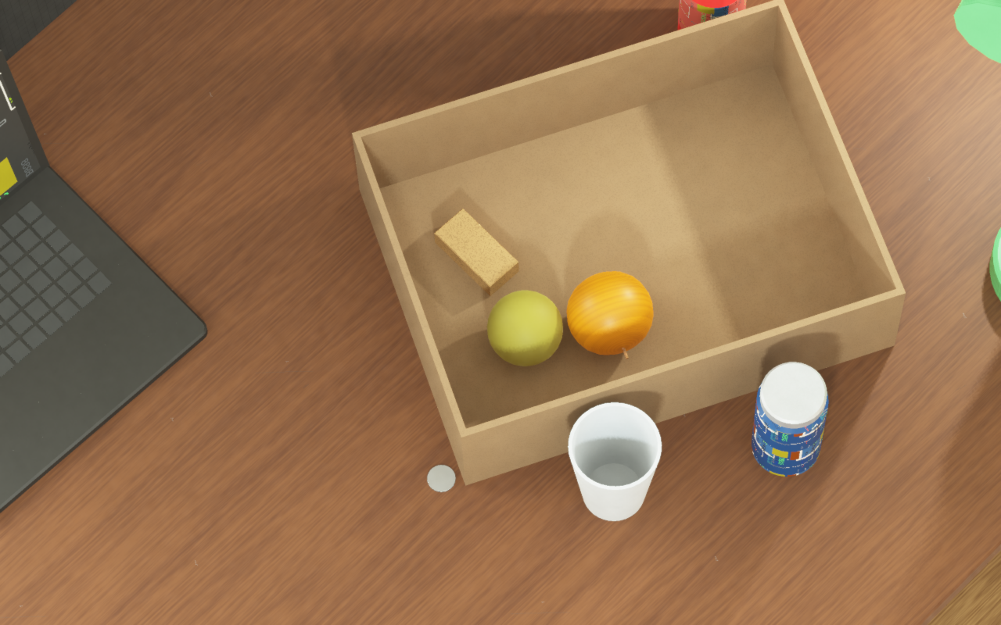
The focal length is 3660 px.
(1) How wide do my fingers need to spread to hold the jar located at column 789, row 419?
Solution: Around 0.06 meters, I'd say.
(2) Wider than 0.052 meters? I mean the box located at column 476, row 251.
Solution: no
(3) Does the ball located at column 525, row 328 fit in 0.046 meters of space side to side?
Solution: no
